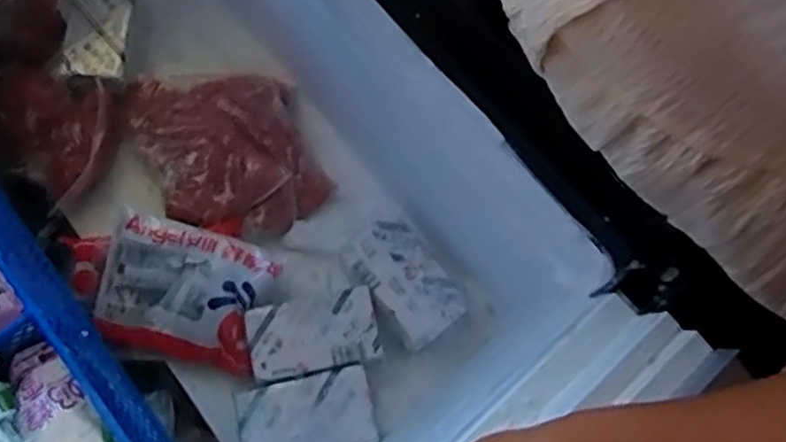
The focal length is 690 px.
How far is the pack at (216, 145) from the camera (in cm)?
71.7
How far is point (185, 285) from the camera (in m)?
0.651
